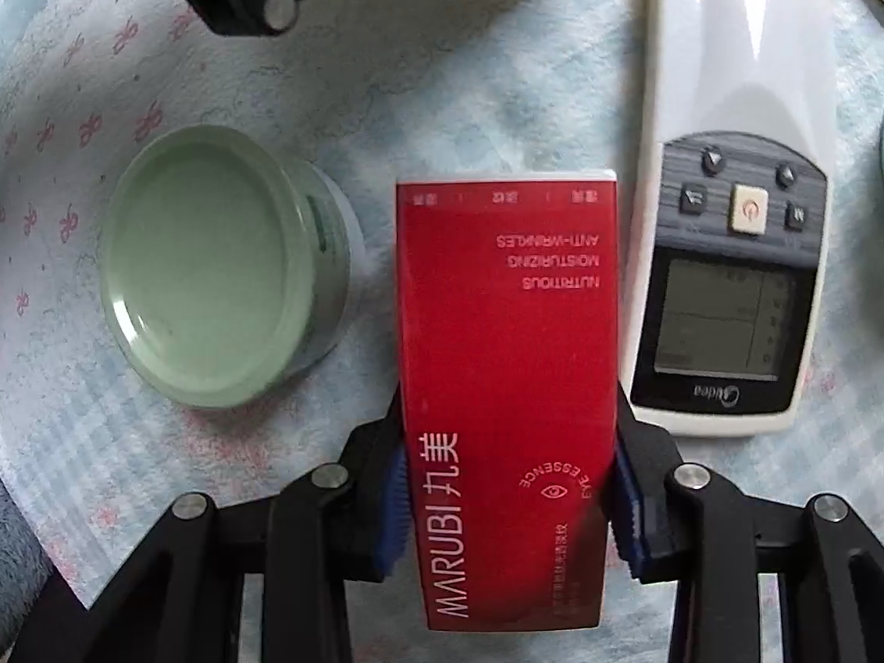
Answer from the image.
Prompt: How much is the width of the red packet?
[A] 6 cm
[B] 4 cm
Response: [B]

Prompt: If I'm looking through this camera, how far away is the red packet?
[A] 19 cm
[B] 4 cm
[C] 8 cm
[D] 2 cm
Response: [C]

